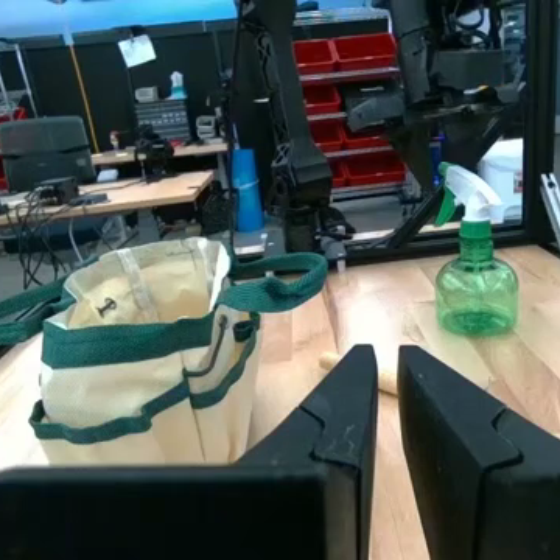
Determine how far the end effector tips are from the bag at x=150, y=339. (in centimetres) Tell me briefly.
Answer:
Close to 18.3 centimeters.
how far ahead along the gripper direction is the bottle at x=475, y=280
(in centimetres) Tell me briefly.
Answer:
Around 37.6 centimeters to go.
How far left/right must the TCP travel to sit in line with the bottle at x=475, y=280, in centimetres? Tell me briefly.
Answer:
From here, 11.9 centimeters to the right.
